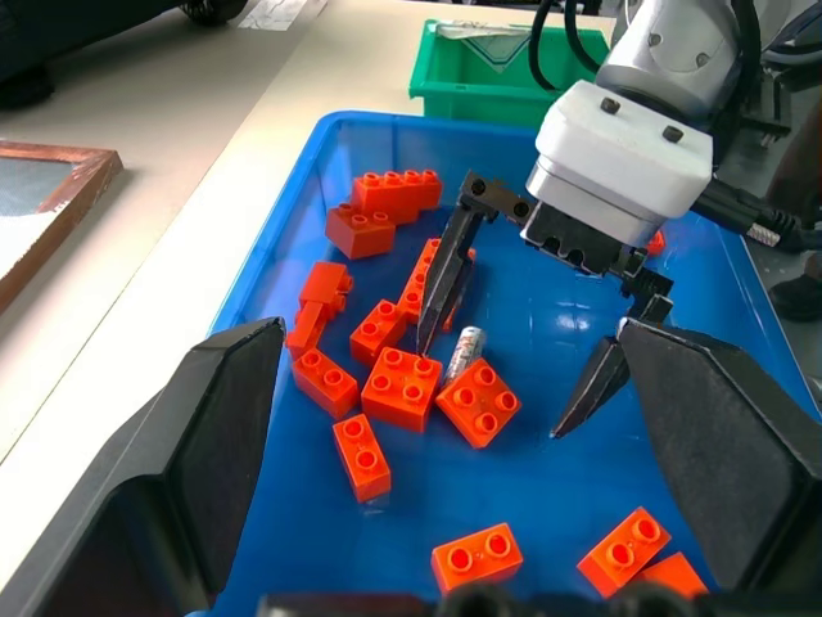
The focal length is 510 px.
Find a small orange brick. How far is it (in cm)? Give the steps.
Location: (366, 468)
Edge pixels: (348, 419), (377, 495)
Span in pixels = sqrt((377 - 348)**2 + (495 - 419)**2) = 81 px
Physical span ~ 3.1 cm
Distance = focal length * physical span / span in pixels = 510 * 3.1 / 81 = 19.5 cm
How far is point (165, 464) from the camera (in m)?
0.058
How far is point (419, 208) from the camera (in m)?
0.308
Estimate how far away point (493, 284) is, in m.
0.279
